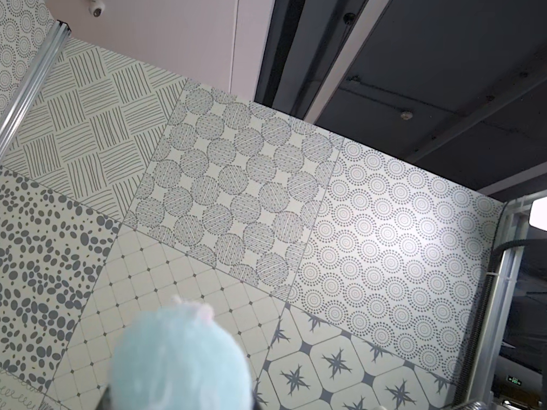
Q: Which one is deeper in the image, pixel (529, 236) or pixel (498, 31)?
A: pixel (498, 31) B: pixel (529, 236)
A: A
Q: which is deeper pixel (445, 222) or pixel (75, 384)
A: pixel (75, 384) B: pixel (445, 222)
A: B
Q: Work out how far pixel (32, 254) is from the camera's viewpoint.
A: 0.665m B: 1.262m
A: A
Q: Not the pixel distance, the real one: how far is pixel (180, 271) from pixel (75, 384)?
A: 0.284m B: 0.570m
A: A
